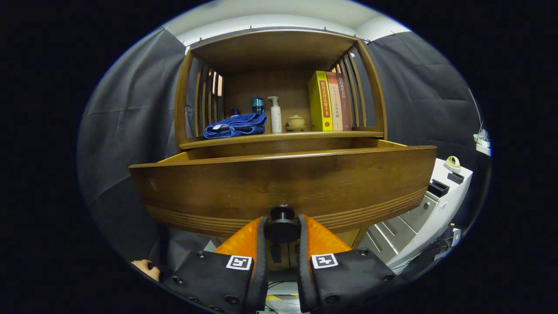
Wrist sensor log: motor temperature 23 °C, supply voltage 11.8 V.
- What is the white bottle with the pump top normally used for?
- Dispensing liquid, such as soap or lotion
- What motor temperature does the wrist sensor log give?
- 23 °C
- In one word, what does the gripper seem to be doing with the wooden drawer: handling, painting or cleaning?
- Handling
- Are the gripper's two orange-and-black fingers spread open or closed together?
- Mostly closed together
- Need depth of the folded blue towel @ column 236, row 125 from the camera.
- Roughly 15.3 inches
